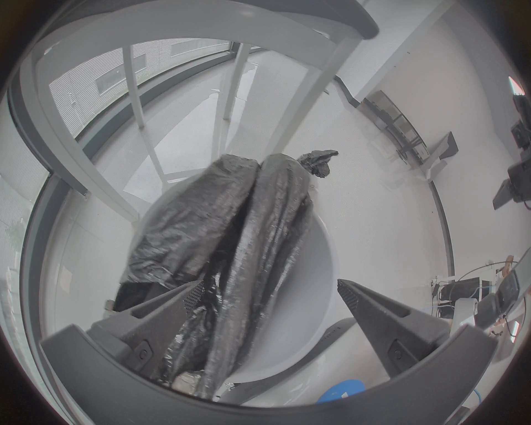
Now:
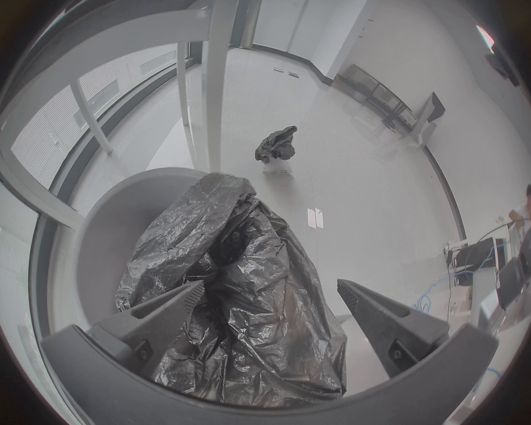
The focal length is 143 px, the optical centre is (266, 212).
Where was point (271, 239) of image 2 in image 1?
moved
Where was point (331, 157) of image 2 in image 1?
[349, 178]
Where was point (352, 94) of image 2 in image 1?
[372, 118]
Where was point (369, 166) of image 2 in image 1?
[379, 192]
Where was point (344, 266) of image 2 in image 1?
[347, 279]
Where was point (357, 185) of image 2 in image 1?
[367, 208]
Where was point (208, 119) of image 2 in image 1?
[283, 132]
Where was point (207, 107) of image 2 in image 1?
[286, 122]
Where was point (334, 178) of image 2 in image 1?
[349, 198]
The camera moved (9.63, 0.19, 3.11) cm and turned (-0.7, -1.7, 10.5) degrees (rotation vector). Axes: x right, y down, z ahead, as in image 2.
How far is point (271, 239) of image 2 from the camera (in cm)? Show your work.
In image 1: it moved, so can't triangulate
Depth ≈ 13.9 cm
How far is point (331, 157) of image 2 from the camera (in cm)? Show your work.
In image 1: (349, 178)
Lens distortion: too large to triangulate
Depth ≈ 60.0 cm
